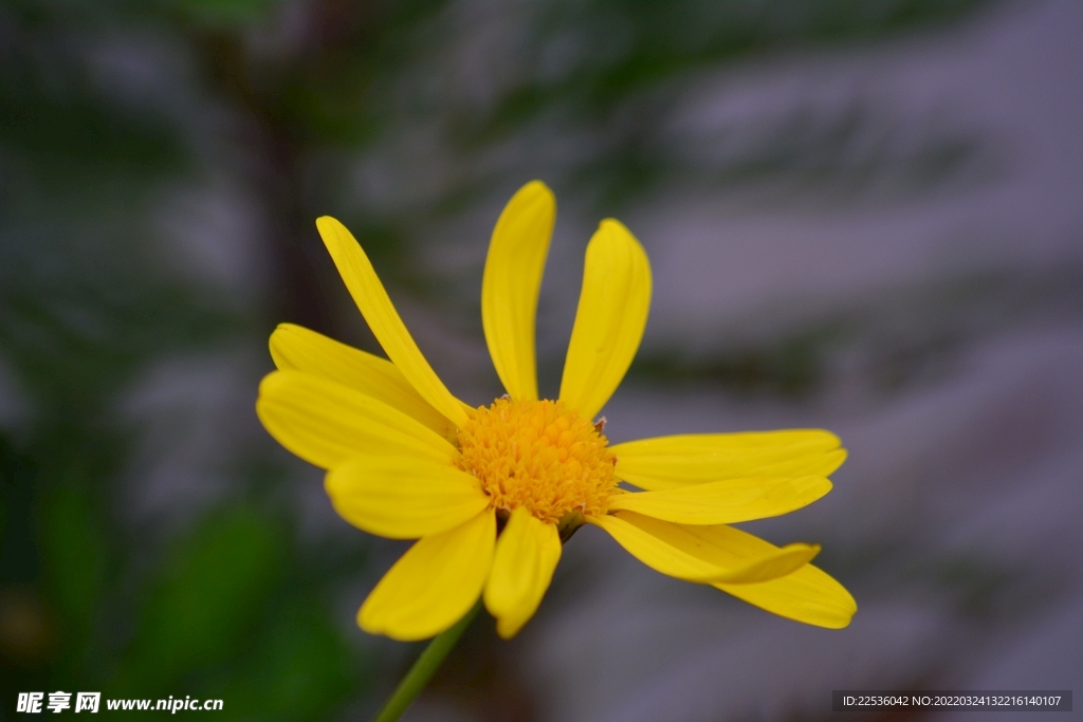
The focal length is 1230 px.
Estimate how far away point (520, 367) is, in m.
0.120
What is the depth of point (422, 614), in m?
0.090
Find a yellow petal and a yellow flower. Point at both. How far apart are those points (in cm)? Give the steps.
Yellow petal: pixel (726, 457), depth ≈ 11.9 cm
Yellow flower: pixel (534, 449), depth ≈ 10.9 cm
Offset across the image ≈ 1.8 cm
Depth offset = 11.9 - 10.9 = 1.0 cm
Straight-line distance = √(offset across the image² + depth offset²) = √(1.8² + 1.0²) = 2.1 cm
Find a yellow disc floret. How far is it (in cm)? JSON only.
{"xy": [538, 459], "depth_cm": 10.8}
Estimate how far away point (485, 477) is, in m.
0.108
